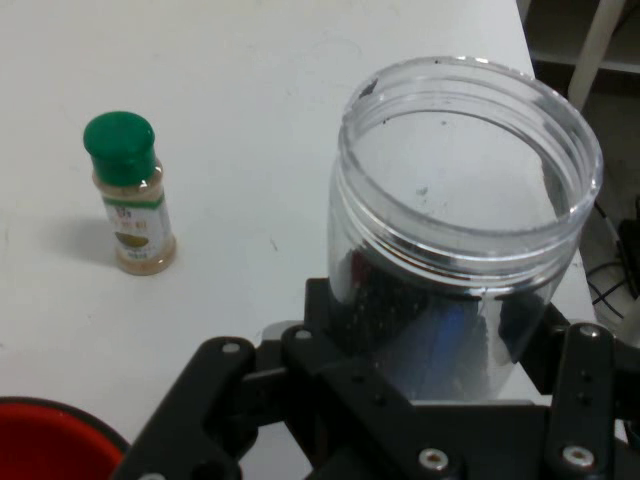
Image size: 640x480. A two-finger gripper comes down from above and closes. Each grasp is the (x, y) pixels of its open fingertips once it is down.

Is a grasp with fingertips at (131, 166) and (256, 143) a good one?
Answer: No

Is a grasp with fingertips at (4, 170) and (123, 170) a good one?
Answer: No

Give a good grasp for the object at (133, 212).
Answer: [[73, 185], [180, 163]]

